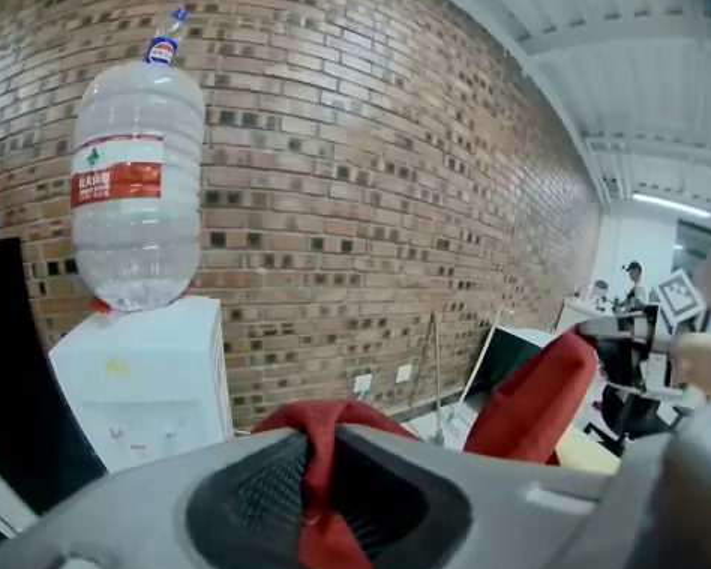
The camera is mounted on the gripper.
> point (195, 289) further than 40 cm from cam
Yes
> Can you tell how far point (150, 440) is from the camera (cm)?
It's roughly 26.4 cm from the lens.
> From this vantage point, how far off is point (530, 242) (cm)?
Looks like 148.9 cm.
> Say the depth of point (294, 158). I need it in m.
That's 0.650 m.
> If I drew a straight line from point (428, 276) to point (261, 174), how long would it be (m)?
Roughly 0.791 m in a straight line.
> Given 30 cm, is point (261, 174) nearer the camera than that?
No
